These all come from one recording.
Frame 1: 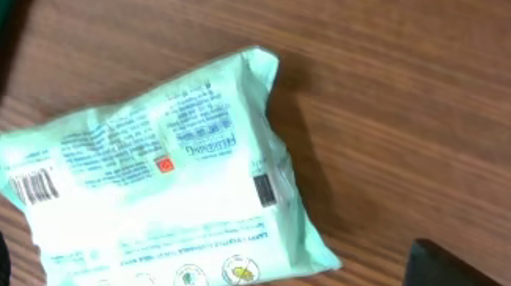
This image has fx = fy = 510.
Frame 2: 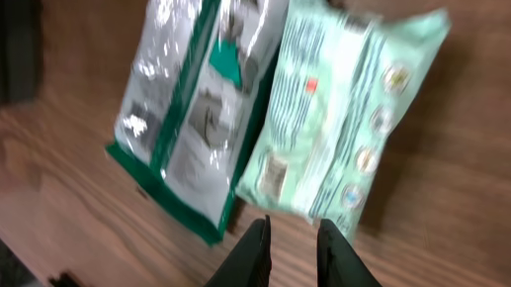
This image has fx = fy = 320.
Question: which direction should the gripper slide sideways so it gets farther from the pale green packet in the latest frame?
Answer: left

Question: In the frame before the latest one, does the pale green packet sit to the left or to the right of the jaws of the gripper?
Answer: left

